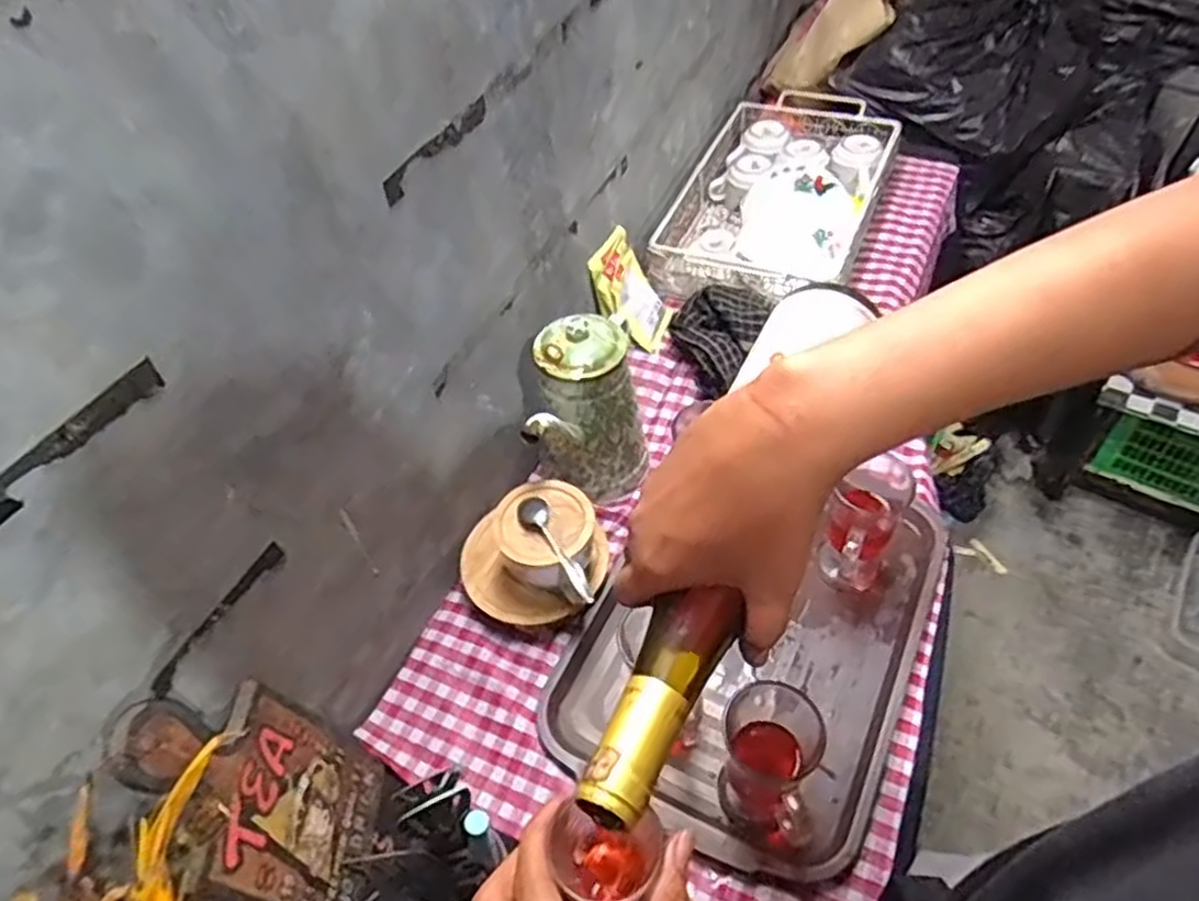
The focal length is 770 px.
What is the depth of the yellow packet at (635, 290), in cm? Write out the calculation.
Opposite edges: (599, 248), (659, 349)
Actual size ≈ 15.3 cm
Apparent size = √((659 − 599)² + (349 − 248)²) = 117 px
Depth = focal length × actual size / apparent size = 770 × 15.3 / 117 = 100.7 cm
